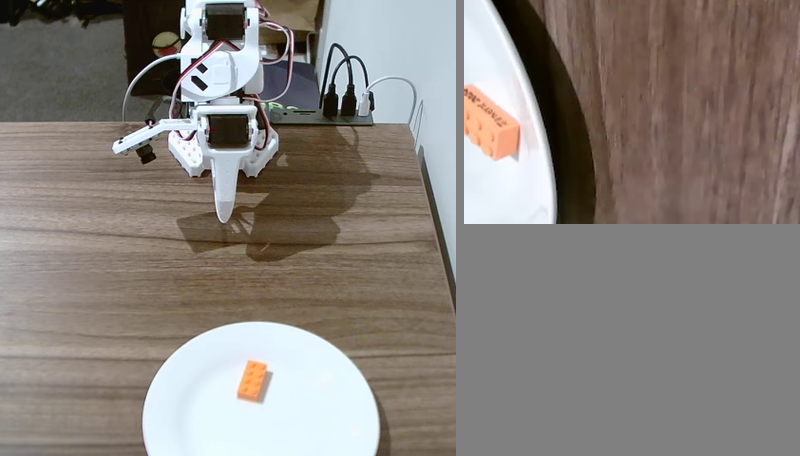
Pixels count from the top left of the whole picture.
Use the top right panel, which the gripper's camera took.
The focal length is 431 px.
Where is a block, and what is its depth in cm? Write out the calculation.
Position in the image: (481, 121)
Edge pixels: (469, 138), (496, 105)
Size in pixels = sqrt((496 - 469)**2 + (138 - 105)**2) = 43 px
Actual size ~ 2.0 cm
Depth = focal length * actual size / size in pixels = 431 * 2.0 / 43 = 20.0 cm
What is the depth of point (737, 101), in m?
0.13
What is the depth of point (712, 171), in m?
0.14
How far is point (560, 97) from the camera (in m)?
0.18
